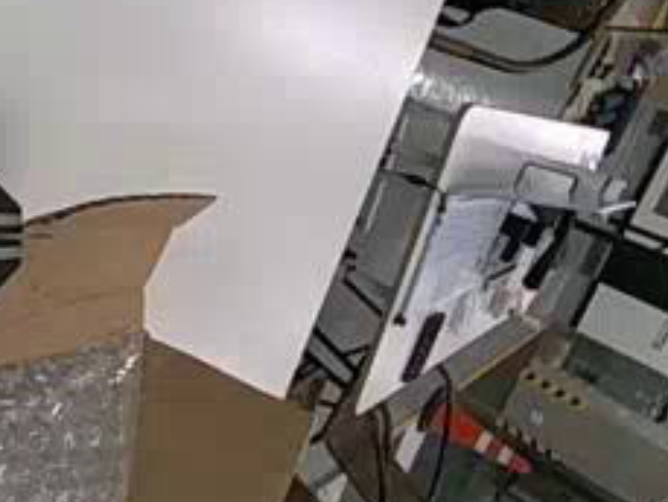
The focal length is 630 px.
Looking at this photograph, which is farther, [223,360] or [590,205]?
[590,205]

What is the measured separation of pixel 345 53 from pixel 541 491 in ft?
30.800

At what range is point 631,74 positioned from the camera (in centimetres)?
468.7

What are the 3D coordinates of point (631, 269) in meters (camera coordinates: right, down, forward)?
(4.135, 0.259, 9.250)

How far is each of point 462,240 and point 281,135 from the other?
32.84 inches

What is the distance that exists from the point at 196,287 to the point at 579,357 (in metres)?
9.926

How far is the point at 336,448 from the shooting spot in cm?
205.2

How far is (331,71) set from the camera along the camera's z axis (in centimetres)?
44.2

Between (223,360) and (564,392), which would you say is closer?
(223,360)

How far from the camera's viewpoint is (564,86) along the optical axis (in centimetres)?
427.0

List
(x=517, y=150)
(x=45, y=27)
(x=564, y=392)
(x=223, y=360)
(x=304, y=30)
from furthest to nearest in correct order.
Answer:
(x=564, y=392), (x=517, y=150), (x=223, y=360), (x=304, y=30), (x=45, y=27)

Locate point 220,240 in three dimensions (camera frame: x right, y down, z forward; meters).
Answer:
(-0.078, -0.007, 0.424)

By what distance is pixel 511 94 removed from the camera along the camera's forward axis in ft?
11.799

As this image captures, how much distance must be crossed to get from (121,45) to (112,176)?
6.8 centimetres

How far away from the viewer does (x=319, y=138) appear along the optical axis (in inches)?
18.31

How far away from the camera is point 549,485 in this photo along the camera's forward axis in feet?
28.872

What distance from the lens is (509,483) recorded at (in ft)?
29.094

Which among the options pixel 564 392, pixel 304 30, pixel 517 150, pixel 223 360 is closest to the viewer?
pixel 304 30

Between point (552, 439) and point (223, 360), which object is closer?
point (223, 360)

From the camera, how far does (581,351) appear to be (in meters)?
9.552

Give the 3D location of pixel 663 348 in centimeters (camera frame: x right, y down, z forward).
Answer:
(449.3, 133.8, 911.9)

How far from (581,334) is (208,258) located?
1003.9cm

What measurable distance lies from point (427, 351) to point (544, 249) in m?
0.329
